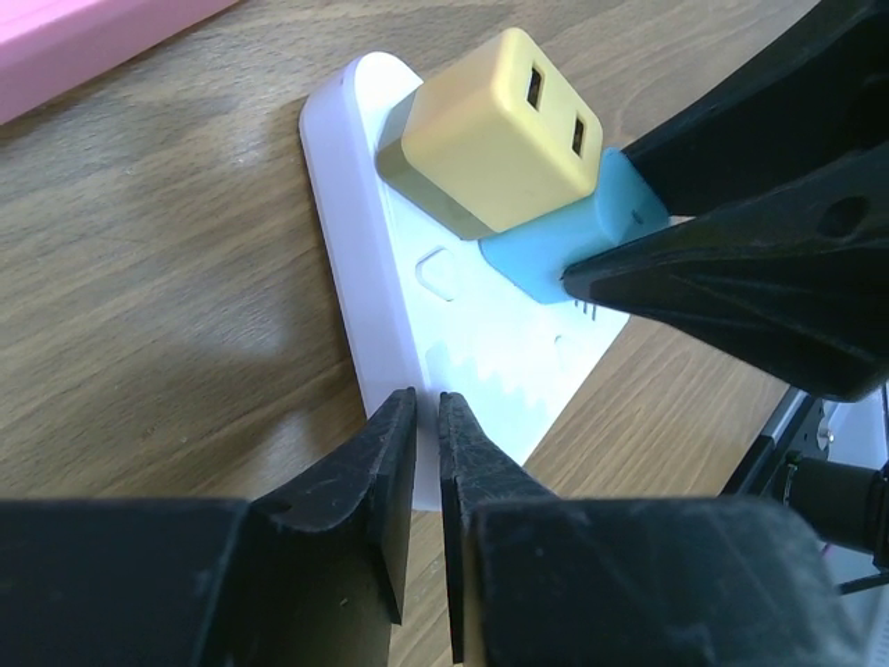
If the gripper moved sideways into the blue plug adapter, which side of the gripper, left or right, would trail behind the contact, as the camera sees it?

Left

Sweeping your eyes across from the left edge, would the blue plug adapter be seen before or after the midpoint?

After

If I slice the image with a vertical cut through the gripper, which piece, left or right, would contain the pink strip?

Left

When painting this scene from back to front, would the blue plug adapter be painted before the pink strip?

Yes

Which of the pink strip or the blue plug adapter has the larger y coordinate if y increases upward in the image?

The pink strip

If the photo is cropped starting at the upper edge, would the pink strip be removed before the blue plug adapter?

Yes

